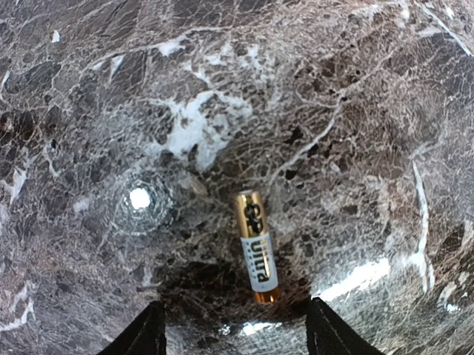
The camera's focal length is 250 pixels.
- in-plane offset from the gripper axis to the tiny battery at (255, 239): 0.2in right, then 1.3in up
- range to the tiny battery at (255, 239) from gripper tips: 1.4in
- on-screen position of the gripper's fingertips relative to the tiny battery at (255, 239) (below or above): below
